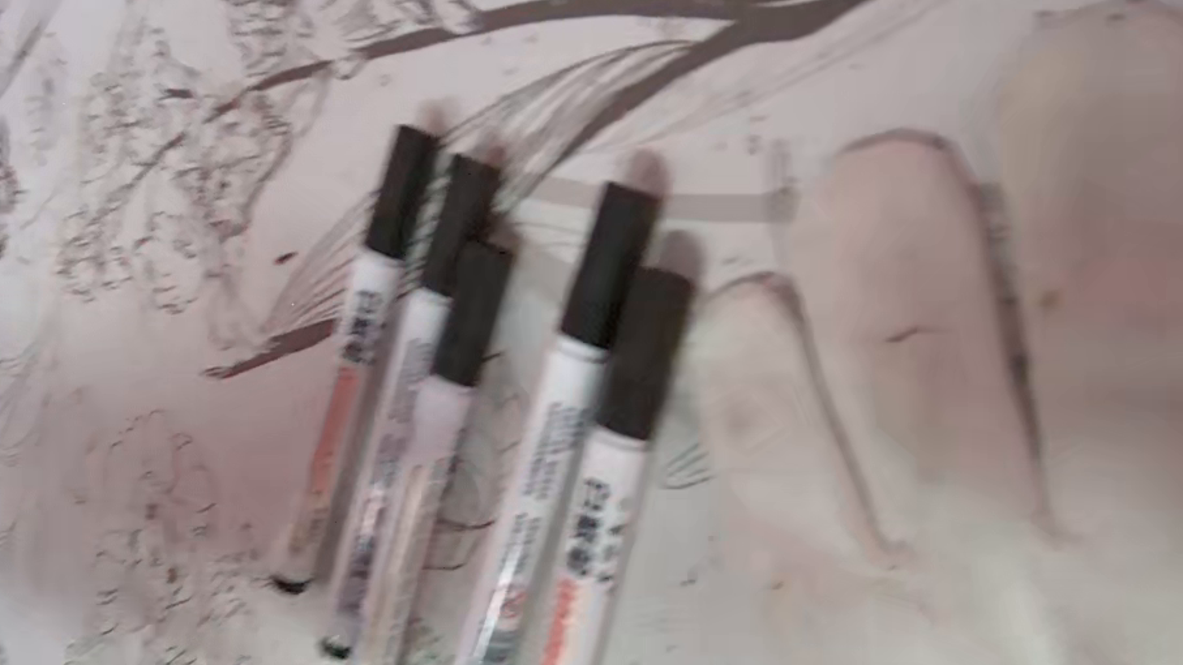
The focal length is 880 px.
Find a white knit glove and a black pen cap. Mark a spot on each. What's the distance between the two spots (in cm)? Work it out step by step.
White knit glove: at (1181, 648), depth ~ 12.7 cm
Black pen cap: at (484, 262), depth ~ 22.0 cm
Offset in the image plane ~ 12.2 cm
Depth offset = 22.0 - 12.7 = 9.3 cm
Distance = sqrt(offset in the image plane**2 + depth offset**2) = sqrt(12.2**2 + 9.3**2) = 15.3 cm
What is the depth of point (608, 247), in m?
0.194
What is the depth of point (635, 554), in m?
0.199
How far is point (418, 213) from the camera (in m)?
0.247
